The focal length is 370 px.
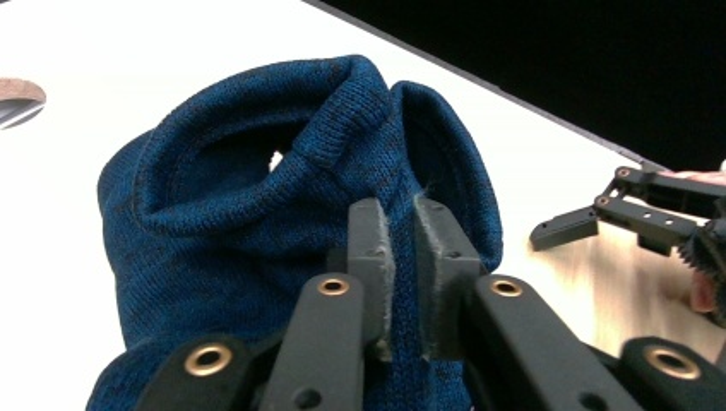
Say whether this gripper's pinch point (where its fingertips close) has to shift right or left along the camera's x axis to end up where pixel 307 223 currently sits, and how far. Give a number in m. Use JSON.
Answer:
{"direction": "left", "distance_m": 0.027}

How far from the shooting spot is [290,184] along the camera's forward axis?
10.0 centimetres

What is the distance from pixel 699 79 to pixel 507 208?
112.1 centimetres

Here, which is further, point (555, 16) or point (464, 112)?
point (555, 16)

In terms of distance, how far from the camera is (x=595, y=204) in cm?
22.7

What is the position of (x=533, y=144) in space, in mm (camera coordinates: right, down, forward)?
(150, -54, 327)

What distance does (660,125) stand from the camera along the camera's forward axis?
113.0 centimetres

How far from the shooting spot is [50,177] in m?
0.20

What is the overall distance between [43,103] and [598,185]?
1.350 feet

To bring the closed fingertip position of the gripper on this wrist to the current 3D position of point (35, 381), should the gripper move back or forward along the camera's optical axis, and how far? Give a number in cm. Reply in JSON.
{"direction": "forward", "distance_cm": 3.8}

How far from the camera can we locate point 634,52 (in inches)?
39.18

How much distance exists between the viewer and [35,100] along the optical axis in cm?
23.0

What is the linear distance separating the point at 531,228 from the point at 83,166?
0.29m

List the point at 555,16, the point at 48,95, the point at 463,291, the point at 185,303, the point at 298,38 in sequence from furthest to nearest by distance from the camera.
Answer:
the point at 555,16 > the point at 298,38 > the point at 48,95 > the point at 185,303 > the point at 463,291

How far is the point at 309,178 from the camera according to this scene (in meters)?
0.10

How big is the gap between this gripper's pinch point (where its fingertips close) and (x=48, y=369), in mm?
160

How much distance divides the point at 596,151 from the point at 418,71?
0.596ft

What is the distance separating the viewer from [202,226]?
0.327 feet

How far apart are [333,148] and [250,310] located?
0.189 feet

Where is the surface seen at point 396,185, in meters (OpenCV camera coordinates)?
(0.010, -0.006, 0.115)

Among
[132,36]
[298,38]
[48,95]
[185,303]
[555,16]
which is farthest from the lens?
[555,16]

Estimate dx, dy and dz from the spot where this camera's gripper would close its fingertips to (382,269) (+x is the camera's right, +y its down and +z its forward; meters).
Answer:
(-0.005, 0.006, -0.033)

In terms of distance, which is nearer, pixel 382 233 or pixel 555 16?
pixel 382 233

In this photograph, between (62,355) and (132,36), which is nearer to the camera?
(62,355)

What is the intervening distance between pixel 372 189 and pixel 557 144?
0.29 meters

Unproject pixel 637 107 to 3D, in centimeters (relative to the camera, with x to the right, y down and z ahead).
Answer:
(82.7, -29.8, 111.0)

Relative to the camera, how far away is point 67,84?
0.797 feet
